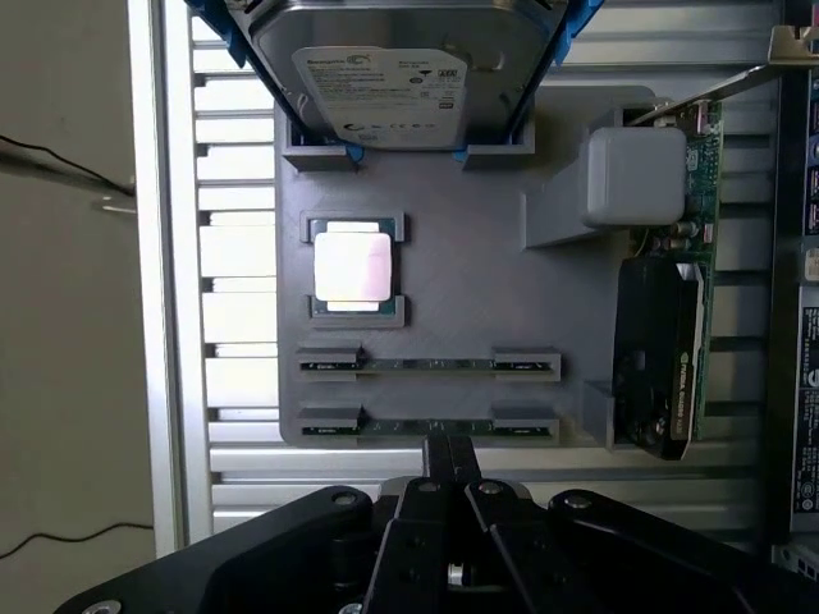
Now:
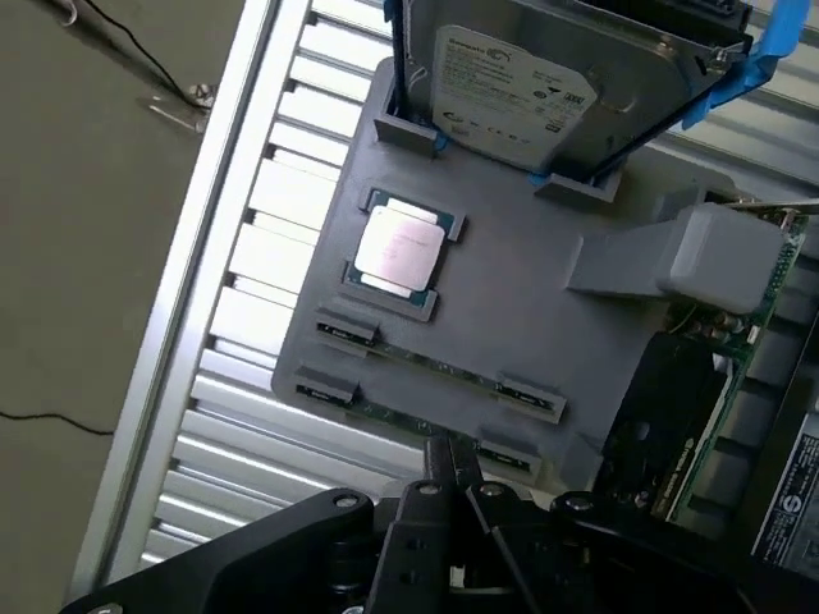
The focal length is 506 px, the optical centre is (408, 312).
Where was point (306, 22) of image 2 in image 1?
[194, 85]
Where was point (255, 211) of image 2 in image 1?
[211, 279]
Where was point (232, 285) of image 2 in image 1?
[214, 355]
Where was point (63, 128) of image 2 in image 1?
[33, 255]
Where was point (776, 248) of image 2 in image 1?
[679, 149]
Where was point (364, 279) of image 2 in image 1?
[330, 307]
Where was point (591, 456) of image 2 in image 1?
[603, 399]
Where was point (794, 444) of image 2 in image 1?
[798, 320]
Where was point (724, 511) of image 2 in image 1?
[756, 406]
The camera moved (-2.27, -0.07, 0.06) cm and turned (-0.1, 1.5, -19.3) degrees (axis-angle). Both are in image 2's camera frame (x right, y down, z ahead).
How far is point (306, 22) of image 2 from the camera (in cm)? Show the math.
Match in image 1: (194, 85)
Lens distortion: small
Without the rotation = (194, 85) rotated by (0.1, -1.5, 19.3) degrees = (267, 21)
Parallax in x = 267 - 306 = -39 px
Pixels from centre = 267 - 408 = -141 px
Depth = (focal length × move right - pixels from centre × move ahead) / parallax = (506 × (-2.27) - (-141) × 0.06) / (-39) = (-1148.62 - (-8.46)) / (-39) = -1140.16 / (-39) = 29.2 cm
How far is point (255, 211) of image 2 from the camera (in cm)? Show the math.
Match in image 1: (211, 279)
Lens distortion: small
Without the rotation = (211, 279) rotated by (0.1, -1.5, 19.3) degrees = (218, 212)
Parallax in x = 218 - 255 = -37 px
Pixels from centre = 218 - 408 = -190 px
Depth = (focal length × move right - pixels from centre × move ahead) / parallax = (506 × (-2.27) - (-190) × 0.06) / (-37) = (-1148.62 - (-11.4)) / (-37) = -1137.22 / (-37) = 30.7 cm
